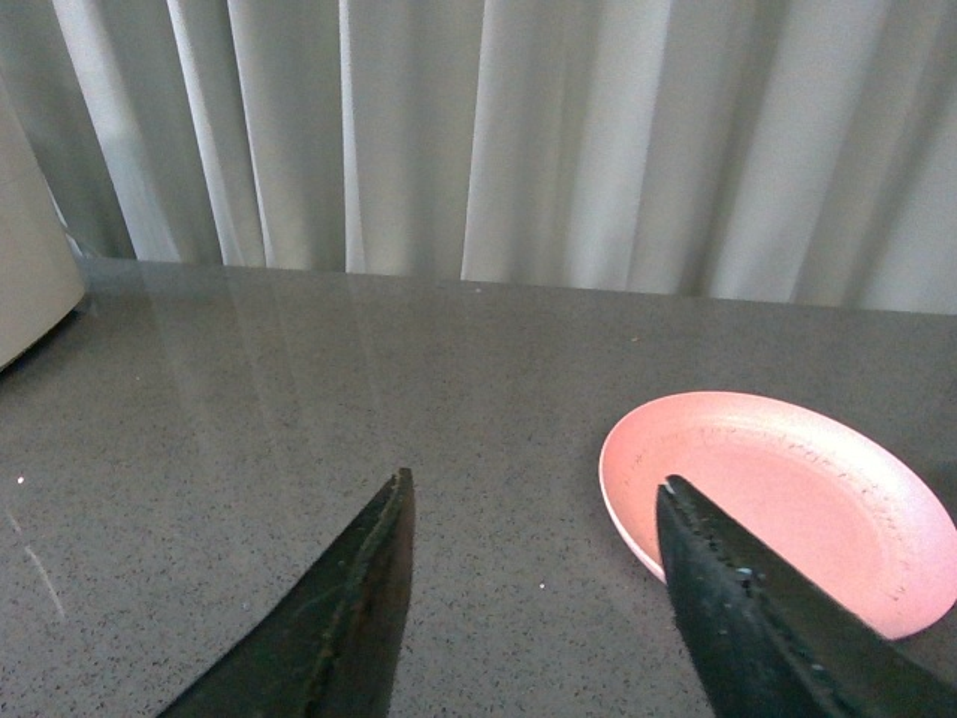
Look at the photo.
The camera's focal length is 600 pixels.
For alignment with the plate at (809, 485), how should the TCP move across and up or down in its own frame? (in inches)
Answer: right by 9.4 inches and down by 8.9 inches
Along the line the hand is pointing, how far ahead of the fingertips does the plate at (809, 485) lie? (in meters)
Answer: 0.259 meters
